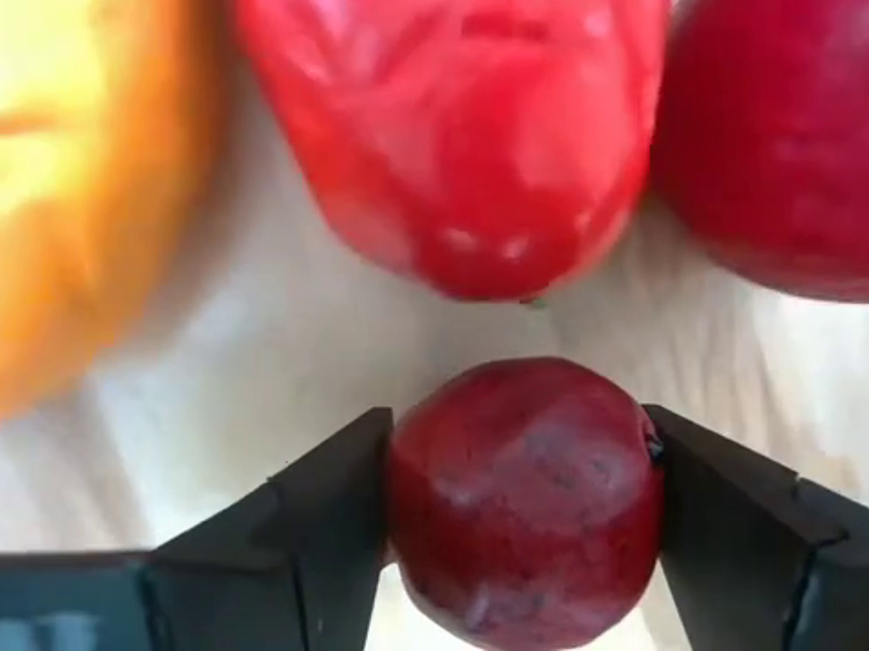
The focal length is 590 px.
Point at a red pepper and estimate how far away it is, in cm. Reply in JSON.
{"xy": [462, 134], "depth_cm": 7.1}
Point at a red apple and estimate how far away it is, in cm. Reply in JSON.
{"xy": [853, 147], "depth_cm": 8.1}
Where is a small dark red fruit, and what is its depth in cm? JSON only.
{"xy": [524, 498], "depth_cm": 8.4}
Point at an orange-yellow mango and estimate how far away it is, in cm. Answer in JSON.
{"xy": [29, 199], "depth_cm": 6.6}
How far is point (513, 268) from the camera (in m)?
0.080
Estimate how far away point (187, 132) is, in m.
0.080
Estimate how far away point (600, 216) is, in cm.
7.9
